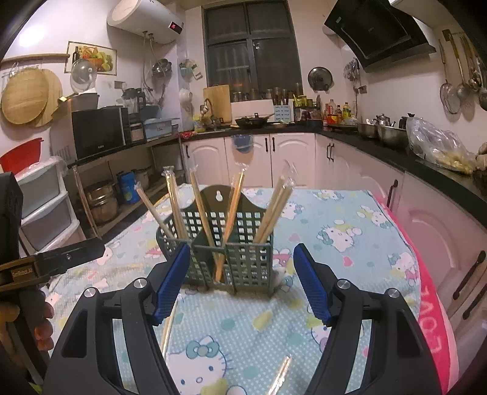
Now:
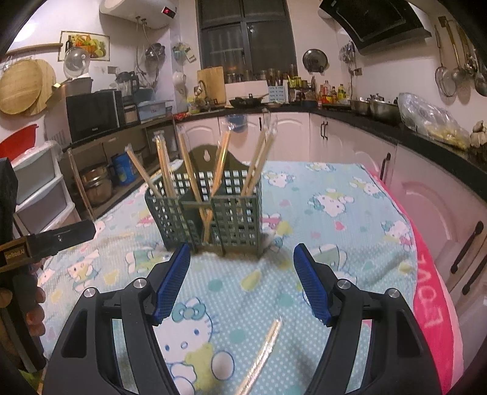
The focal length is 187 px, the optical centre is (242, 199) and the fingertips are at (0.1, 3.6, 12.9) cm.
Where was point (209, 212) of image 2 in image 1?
[222, 256]
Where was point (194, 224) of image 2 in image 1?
[206, 264]
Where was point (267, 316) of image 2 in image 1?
[278, 353]
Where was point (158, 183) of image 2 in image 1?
[168, 222]
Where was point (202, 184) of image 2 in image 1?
[214, 223]
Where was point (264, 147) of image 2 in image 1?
[282, 195]
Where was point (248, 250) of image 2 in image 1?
[259, 289]
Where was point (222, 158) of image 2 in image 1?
[235, 201]
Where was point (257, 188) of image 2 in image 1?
[271, 235]
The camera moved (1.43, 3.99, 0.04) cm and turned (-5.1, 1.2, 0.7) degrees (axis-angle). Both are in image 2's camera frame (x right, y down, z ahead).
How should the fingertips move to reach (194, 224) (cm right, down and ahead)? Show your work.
In image 1: (206, 264)
Lens distortion: too large to triangulate
Depth by eye: about 28.2 cm
Right of the camera = (x - centre x) * depth / focal length = (194 - 242) * 28.2 / 187 = -7.2 cm
Down from the camera = (y - centre y) * depth / focal length = (224 - 199) * 28.2 / 187 = 3.8 cm
From the fingertips = (right, down, depth) - fingertips = (-7.2, 3.8, 28.2) - (0.1, 3.6, 12.9) = (-7.3, 0.2, 15.3) cm
Is that point where the fingertips would close? no
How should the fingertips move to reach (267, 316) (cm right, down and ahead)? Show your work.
In image 1: (278, 353)
Lens distortion: too large to triangulate
Depth by eye: about 19.3 cm
Right of the camera: about 3.1 cm
Down from the camera: about 14.1 cm
From the fingertips = (right, down, depth) - fingertips = (3.1, 14.1, 19.3) - (0.1, 3.6, 12.9) = (3.0, 10.5, 6.4) cm
Is that point where the fingertips would close? no
